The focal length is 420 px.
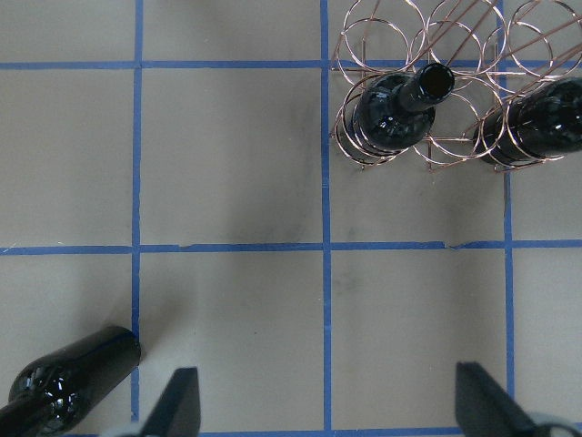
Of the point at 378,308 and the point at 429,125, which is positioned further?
the point at 378,308

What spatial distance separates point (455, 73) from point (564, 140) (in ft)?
0.65

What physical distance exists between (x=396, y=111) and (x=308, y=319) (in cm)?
29.0

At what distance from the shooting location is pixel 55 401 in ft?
1.20

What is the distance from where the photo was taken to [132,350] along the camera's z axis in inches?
19.99

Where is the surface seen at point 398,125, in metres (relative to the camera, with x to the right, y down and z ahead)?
(0.093, -0.082, 0.380)

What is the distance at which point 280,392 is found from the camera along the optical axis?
0.54 meters

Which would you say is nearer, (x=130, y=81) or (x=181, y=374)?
(x=181, y=374)

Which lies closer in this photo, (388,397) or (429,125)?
(429,125)

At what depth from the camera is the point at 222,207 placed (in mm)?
541

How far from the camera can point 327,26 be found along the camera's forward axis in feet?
1.81

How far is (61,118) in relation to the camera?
539mm

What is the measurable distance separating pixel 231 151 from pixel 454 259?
12.63 inches

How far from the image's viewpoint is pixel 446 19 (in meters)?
0.55

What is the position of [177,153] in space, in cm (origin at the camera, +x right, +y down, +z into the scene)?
(-15.3, -8.0, 54.2)

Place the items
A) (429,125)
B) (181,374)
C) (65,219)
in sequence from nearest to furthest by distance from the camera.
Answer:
1. (181,374)
2. (429,125)
3. (65,219)

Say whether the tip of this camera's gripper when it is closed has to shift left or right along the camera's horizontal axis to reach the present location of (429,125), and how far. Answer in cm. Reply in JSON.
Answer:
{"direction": "right", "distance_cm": 11.4}

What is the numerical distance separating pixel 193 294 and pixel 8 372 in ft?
0.84

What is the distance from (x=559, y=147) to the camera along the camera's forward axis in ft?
1.31

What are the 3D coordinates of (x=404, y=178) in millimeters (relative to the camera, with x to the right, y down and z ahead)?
(140, -48, 548)

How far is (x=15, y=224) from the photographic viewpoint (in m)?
0.53

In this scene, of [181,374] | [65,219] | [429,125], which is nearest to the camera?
[181,374]

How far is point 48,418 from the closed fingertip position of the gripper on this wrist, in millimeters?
321

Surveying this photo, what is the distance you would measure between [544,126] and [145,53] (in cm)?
47.2

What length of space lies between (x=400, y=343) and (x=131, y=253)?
364 millimetres

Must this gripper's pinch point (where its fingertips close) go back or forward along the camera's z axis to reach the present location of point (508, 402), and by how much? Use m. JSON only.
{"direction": "back", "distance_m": 0.043}

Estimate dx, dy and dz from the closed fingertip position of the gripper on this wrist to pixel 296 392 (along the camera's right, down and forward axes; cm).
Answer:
(-1.1, 16.6, 37.7)
